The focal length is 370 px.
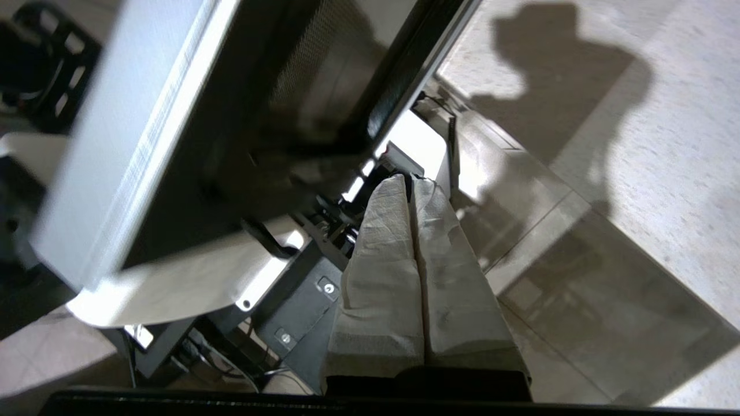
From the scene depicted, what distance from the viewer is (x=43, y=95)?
46.7 cm

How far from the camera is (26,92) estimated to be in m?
0.46

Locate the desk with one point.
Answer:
(185,294)

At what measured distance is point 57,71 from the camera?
46.5cm
